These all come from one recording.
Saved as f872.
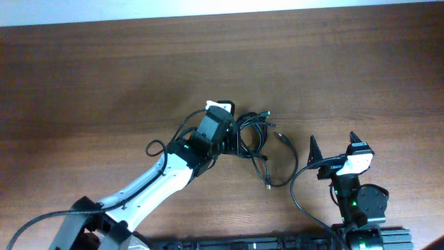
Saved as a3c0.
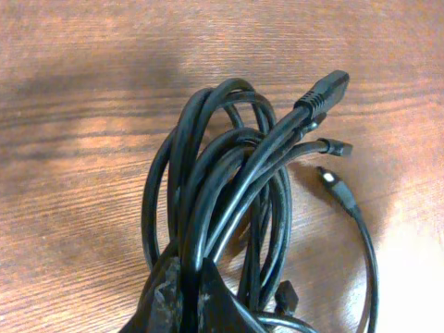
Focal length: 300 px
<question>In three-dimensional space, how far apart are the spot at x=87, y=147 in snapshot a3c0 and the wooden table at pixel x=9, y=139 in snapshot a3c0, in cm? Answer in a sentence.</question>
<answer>It's about 3.9cm.</answer>
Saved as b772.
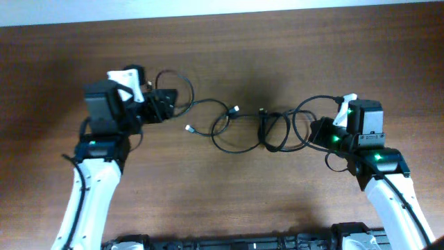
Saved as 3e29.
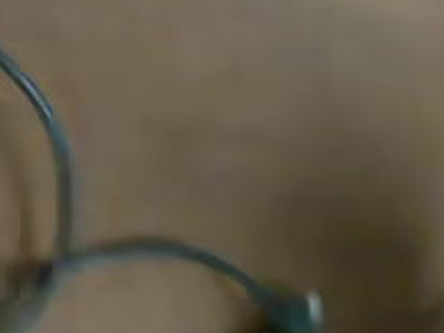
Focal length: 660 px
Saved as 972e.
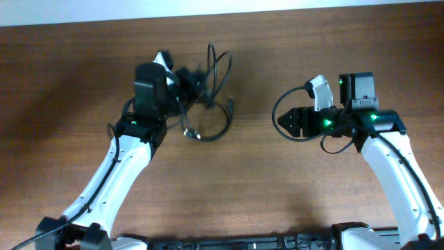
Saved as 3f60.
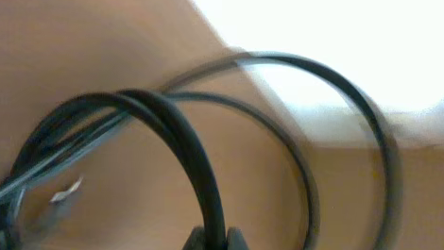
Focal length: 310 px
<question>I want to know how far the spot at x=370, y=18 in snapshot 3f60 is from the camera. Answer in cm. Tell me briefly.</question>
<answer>Approximately 49.1cm.</answer>
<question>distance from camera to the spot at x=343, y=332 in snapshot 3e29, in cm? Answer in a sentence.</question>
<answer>It's 37.4cm away.</answer>
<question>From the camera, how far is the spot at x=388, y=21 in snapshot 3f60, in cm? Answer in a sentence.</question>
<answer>Its depth is about 49.4cm.</answer>
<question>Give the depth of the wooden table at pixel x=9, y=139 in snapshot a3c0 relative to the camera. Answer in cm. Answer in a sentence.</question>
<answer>It's about 14.7cm away.</answer>
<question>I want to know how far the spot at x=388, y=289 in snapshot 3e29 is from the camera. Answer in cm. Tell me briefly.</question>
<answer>Roughly 40.4cm from the viewpoint.</answer>
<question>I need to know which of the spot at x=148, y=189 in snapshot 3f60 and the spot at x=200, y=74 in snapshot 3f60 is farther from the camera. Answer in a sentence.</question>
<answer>The spot at x=200, y=74 in snapshot 3f60 is the farther one.</answer>
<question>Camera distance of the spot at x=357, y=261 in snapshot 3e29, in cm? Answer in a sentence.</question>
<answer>I'd say 39.9cm.</answer>
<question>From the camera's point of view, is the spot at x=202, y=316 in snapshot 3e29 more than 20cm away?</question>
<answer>yes</answer>
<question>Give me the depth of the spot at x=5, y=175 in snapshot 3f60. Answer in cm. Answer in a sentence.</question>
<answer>I'd estimate 24.0cm.</answer>
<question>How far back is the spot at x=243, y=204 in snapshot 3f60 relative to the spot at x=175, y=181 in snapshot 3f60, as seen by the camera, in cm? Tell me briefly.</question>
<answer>Approximately 18.2cm.</answer>
